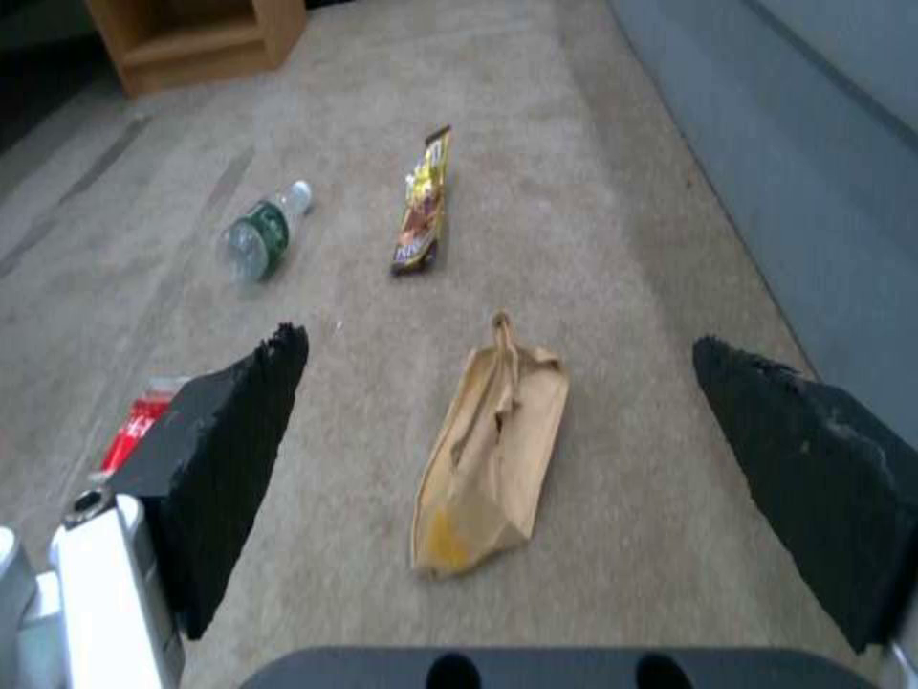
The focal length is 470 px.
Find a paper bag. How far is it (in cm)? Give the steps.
Position in the image: (490, 456)
Edge pixels: (438, 436), (549, 465)
Apparent size = √((549 - 438)² + (465 - 436)²) = 115 px
Actual size ≈ 9.8 cm
Depth = focal length × actual size / apparent size = 470 × 9.8 / 115 = 40.1 cm
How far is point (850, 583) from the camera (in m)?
0.076
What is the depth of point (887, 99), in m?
0.313
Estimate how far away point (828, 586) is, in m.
0.081
